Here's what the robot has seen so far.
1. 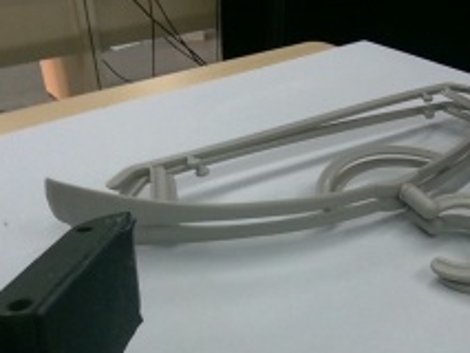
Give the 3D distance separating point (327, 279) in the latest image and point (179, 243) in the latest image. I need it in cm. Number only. 9.8
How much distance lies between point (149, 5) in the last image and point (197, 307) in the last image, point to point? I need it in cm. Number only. 166.3
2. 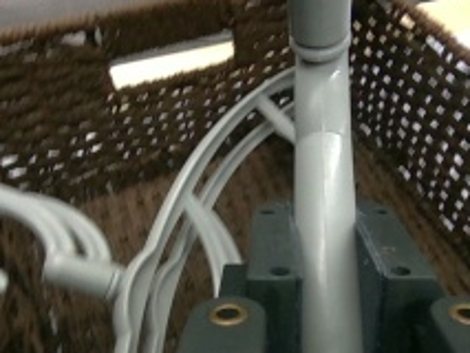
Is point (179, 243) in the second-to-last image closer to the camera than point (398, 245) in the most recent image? No
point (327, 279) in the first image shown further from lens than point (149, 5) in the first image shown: No
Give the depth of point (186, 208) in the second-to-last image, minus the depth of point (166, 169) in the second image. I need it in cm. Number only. -5.6
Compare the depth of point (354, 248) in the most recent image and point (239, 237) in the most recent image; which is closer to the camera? point (354, 248) in the most recent image
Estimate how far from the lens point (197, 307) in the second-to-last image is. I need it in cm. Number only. 26.3
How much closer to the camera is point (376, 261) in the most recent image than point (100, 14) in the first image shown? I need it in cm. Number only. 162.3
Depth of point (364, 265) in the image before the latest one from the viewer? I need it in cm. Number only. 28.9
